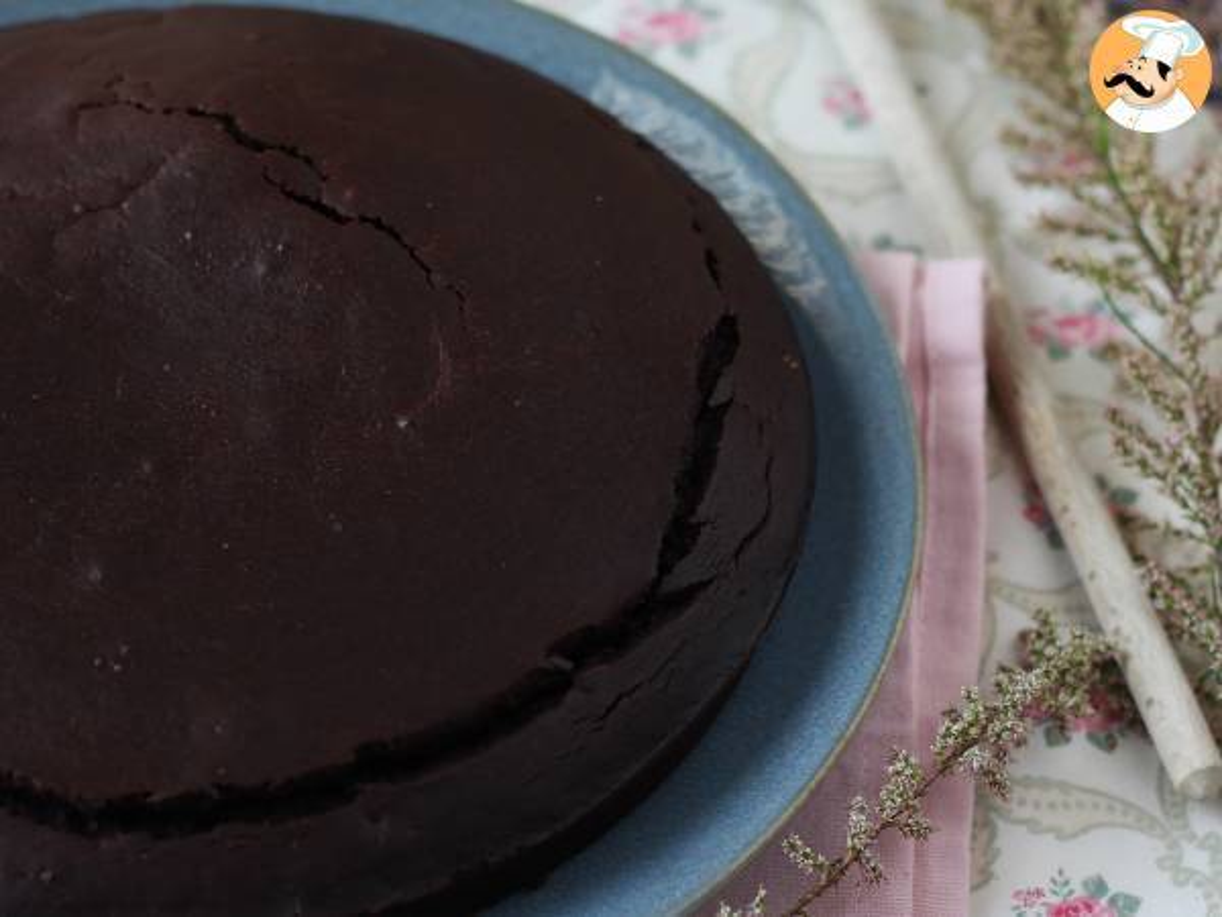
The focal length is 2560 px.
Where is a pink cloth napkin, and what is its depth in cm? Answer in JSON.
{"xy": [933, 614], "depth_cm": 66.4}
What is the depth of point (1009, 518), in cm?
70.5
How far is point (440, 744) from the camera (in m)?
0.561
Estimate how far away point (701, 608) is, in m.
0.593
